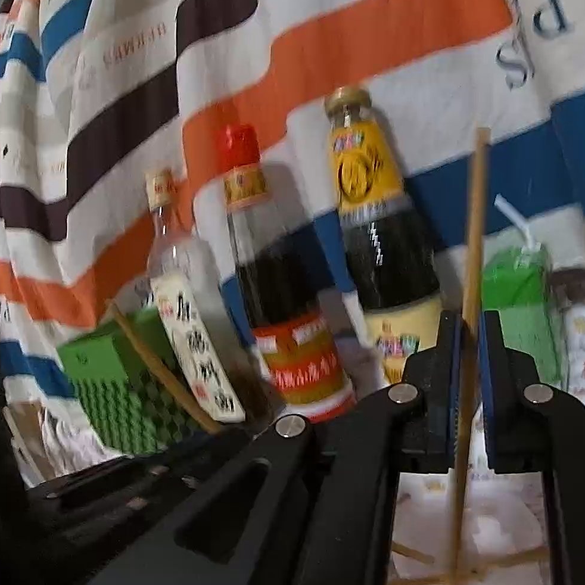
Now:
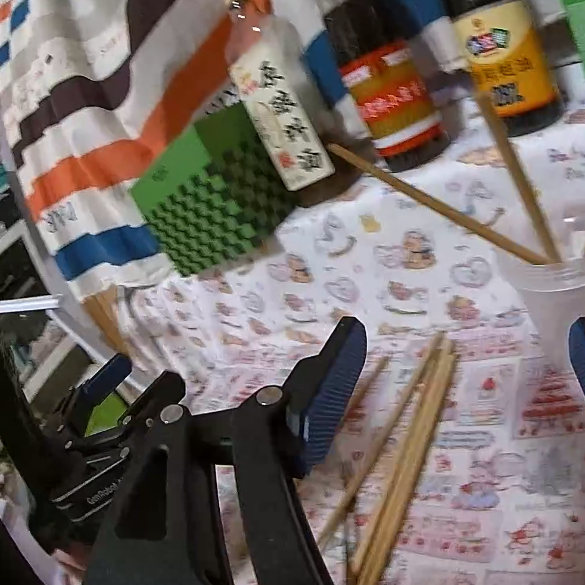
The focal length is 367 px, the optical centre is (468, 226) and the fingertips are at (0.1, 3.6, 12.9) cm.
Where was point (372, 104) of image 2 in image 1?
[280, 375]
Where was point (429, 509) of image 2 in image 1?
out of view
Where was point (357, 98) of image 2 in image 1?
[266, 360]
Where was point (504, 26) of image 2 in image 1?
[414, 331]
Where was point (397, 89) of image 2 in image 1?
[306, 365]
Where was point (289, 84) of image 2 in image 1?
[203, 321]
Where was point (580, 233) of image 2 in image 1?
[486, 517]
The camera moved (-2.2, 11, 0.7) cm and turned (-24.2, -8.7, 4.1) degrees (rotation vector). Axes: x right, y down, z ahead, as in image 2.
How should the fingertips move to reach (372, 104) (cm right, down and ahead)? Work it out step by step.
In image 1: (280, 375)
Lens distortion: too large to triangulate
Depth by eye ≈ 27.7 cm
Right of the camera ≈ -7.8 cm
Down from the camera ≈ -9.9 cm
From the fingertips = (right, down, depth) - fingertips = (-7.8, -9.9, 27.7) - (0.1, 3.6, 12.9) = (-7.9, -13.5, 14.8) cm
Is that point where the fingertips would close? no
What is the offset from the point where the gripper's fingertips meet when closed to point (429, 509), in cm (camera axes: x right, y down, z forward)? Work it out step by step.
In image 1: out of view, so can't triangulate
Depth by eye ≈ 17.9 cm
Right of the camera ≈ -2.5 cm
Down from the camera ≈ 17.8 cm
From the fingertips = (right, down, depth) - fingertips = (-2.5, 17.8, 17.9) - (0.1, 3.6, 12.9) = (-2.6, 14.2, 5.0) cm
Is that point where the fingertips would close? no
